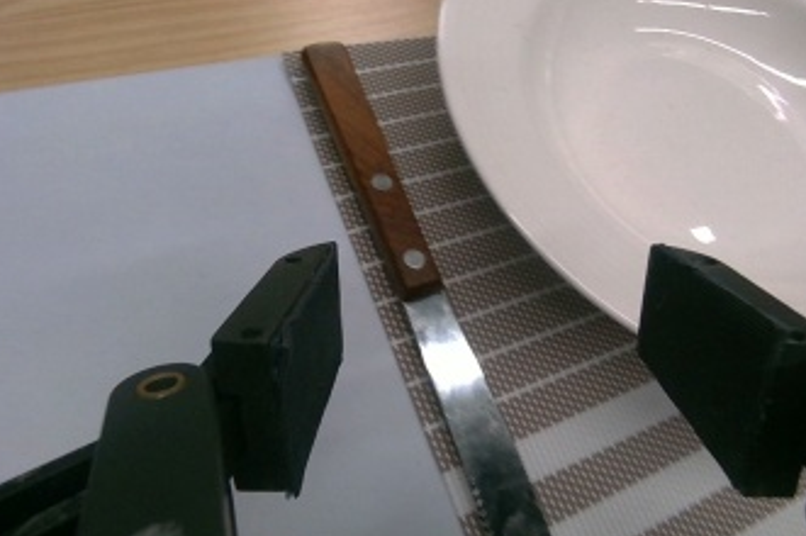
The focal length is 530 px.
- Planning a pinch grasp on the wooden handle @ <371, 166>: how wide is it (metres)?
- Approximately 0.013 m.
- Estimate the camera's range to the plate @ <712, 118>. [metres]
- Approximately 0.207 m.
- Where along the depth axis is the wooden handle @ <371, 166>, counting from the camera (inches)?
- Approximately 6.6 in.
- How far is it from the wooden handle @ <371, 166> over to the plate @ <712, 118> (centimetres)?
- Approximately 13.8 cm.
